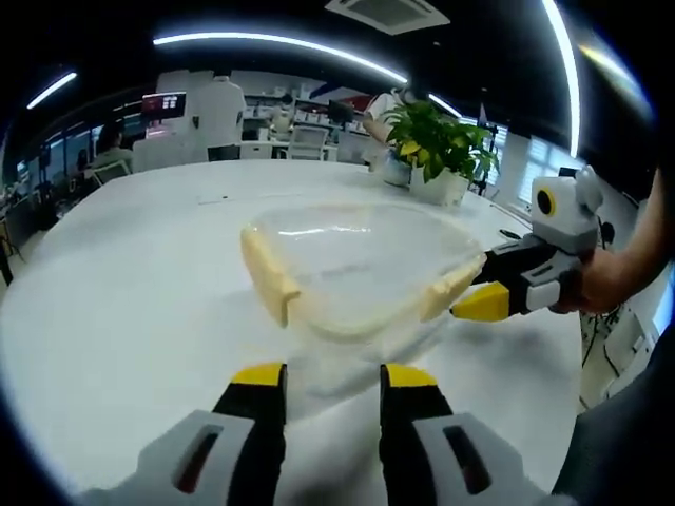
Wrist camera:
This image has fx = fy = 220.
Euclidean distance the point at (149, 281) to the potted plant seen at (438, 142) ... 27.0 inches
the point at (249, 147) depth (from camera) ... 93.9 inches
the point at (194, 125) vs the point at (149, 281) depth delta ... 61.5 inches
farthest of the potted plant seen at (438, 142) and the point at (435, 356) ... the potted plant seen at (438, 142)
